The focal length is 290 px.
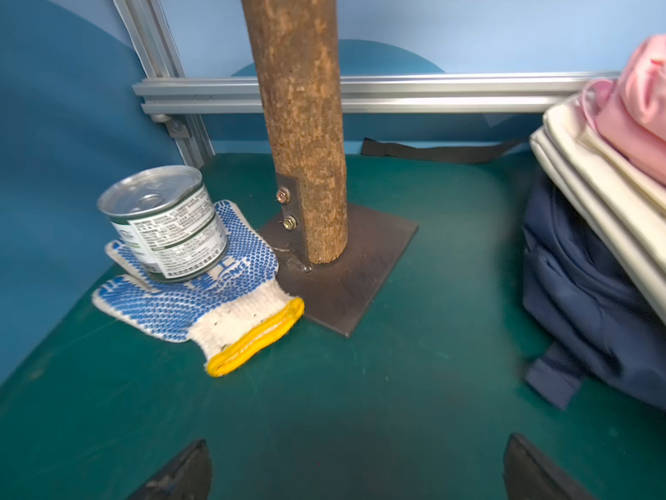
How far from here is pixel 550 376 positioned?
6.37 inches

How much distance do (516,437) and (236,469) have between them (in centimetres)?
14.0

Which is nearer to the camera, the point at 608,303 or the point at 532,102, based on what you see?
the point at 608,303

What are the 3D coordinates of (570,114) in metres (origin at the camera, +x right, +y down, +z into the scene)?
(0.203, -0.108, 0.238)

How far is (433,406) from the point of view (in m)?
0.164

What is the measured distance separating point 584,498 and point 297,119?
18.9 cm

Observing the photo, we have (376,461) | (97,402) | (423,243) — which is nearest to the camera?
(376,461)

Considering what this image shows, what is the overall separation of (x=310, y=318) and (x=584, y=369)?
17.8 centimetres

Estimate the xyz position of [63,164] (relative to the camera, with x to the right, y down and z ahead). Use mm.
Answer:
(-255, -75, 308)

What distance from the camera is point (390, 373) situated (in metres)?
0.181

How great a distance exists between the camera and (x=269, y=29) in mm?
151

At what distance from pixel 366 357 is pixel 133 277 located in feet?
0.630

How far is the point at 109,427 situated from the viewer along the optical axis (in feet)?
0.585

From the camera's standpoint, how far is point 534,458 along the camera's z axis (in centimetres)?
7.1

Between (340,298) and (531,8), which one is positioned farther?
(531,8)

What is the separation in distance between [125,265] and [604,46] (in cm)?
53.6

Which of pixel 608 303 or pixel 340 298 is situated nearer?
pixel 608 303

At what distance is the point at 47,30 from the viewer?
0.988ft

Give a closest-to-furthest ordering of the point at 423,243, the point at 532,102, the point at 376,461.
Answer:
the point at 376,461 → the point at 423,243 → the point at 532,102

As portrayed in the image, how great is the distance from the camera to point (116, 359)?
0.689ft

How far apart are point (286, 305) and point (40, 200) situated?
25.1 cm

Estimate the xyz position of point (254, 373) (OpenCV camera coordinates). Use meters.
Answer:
(-0.050, 0.075, 0.191)

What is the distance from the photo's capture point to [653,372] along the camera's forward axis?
13.3cm
